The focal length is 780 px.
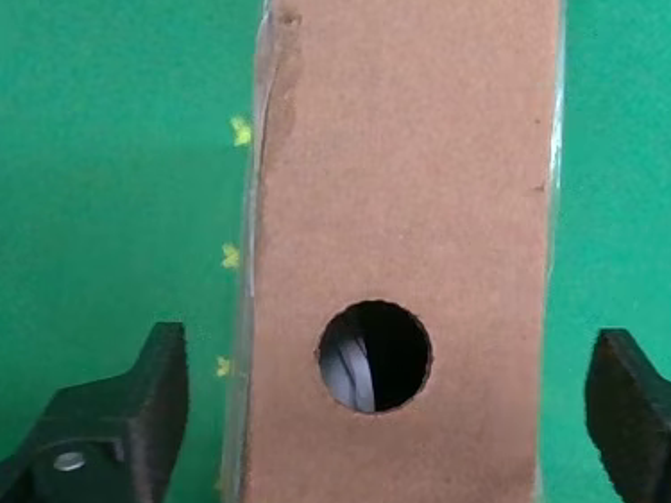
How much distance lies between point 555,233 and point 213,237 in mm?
169

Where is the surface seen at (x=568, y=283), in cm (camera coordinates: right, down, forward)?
(11.7, 1.6, 39.1)

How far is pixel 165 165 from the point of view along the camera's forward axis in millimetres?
379

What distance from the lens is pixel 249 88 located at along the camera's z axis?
1.262ft

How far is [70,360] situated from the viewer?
0.369 metres

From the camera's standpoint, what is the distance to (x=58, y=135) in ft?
1.234

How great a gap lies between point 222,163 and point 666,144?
0.223 m

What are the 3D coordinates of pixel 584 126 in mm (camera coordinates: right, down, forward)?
(125, -62, 397)

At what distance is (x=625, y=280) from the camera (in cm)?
39.3

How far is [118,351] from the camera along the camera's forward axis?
371 mm

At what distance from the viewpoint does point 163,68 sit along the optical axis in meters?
0.382

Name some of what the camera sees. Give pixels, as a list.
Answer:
- box (414, 151)

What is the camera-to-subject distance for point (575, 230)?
39.3cm
